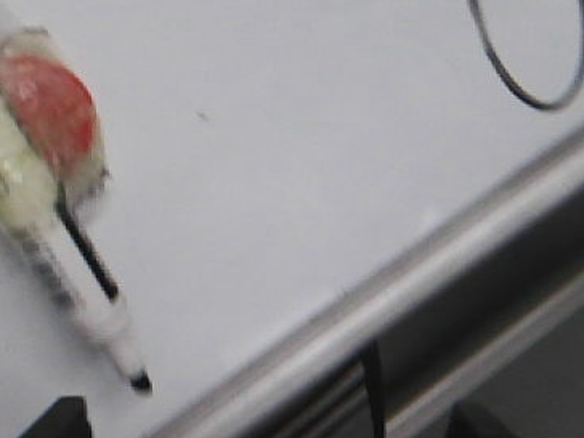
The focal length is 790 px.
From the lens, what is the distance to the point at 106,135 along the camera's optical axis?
0.617 ft

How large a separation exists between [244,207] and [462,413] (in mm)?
111

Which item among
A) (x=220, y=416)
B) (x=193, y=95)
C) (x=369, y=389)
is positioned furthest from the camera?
(x=369, y=389)

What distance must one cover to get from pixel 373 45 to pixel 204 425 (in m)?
0.119

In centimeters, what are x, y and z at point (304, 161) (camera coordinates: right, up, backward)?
(0.3, 1.6, -21.5)

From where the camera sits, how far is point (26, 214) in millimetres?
163

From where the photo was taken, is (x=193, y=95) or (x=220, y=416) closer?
(x=193, y=95)

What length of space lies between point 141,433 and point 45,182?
0.094 metres

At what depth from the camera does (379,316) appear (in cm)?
24.4

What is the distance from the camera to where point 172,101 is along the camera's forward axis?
19.3 cm

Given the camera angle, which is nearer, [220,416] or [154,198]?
[154,198]

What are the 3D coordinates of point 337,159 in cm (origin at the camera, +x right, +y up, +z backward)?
(1.3, 1.6, -22.0)

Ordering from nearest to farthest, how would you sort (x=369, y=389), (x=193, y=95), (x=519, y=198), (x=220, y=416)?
1. (x=193, y=95)
2. (x=220, y=416)
3. (x=519, y=198)
4. (x=369, y=389)

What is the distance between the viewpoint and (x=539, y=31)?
23.8 centimetres

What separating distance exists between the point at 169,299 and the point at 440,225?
0.089 m

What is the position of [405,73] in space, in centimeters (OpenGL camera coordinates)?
(3.1, 4.0, -22.0)

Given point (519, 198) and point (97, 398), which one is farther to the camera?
point (519, 198)

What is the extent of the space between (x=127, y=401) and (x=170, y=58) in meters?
0.096

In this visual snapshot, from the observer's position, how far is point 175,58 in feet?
0.621

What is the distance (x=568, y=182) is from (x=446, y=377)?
0.372 meters

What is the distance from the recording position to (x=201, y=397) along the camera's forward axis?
230 mm

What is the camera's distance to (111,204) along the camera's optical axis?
195mm

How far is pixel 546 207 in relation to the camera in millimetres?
260
